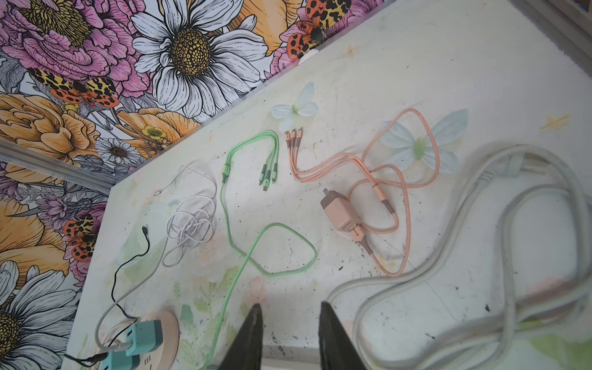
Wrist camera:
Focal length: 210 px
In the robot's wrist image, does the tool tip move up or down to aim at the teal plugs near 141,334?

Down

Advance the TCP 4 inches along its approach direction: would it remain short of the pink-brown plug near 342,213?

Yes

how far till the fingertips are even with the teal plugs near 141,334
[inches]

6 inches

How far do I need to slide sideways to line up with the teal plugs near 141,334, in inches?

10 inches to the left

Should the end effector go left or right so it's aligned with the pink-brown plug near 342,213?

Right

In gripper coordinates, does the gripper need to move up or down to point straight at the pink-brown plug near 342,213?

Down

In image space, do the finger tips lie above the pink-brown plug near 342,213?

No

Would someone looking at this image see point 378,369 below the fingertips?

Yes

